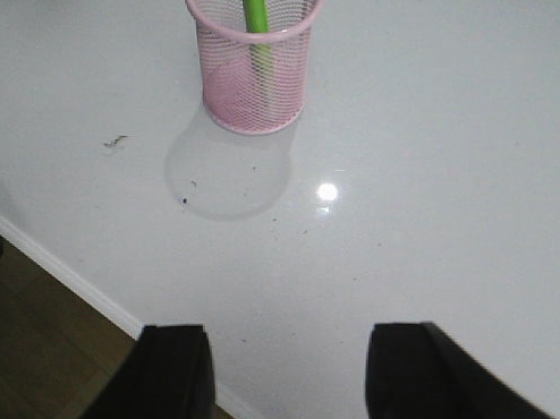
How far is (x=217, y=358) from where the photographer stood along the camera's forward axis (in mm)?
340

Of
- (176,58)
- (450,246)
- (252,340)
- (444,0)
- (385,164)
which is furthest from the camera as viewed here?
(444,0)

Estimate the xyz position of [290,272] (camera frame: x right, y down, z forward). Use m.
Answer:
(0.007, 0.042, 0.372)

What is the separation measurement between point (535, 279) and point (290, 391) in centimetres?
18.3

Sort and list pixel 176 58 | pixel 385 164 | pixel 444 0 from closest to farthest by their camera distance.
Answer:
pixel 385 164
pixel 176 58
pixel 444 0

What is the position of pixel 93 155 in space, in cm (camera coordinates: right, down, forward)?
(-13.7, -4.0, 41.2)

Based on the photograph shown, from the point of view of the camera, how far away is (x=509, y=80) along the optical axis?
47.2cm

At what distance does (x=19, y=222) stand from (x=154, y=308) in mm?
114

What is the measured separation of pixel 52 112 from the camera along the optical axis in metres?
0.430

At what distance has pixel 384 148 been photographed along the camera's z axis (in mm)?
429

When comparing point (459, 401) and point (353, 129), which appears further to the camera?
point (353, 129)

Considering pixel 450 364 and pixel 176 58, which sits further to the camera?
pixel 176 58

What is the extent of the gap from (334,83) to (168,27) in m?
0.152

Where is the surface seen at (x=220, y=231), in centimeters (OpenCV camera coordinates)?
(-4.1, 1.5, 38.5)

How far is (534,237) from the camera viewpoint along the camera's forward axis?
39.6cm

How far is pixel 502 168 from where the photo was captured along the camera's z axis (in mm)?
425

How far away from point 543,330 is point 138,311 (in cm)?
25.9

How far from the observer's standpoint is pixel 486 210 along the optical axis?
0.406 metres

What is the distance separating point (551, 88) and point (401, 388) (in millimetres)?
449

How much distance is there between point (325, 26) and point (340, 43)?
0.077 ft

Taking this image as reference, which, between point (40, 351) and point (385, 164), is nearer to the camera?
point (385, 164)

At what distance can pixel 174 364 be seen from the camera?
9.6 centimetres

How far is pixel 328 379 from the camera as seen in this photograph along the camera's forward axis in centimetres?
33.7
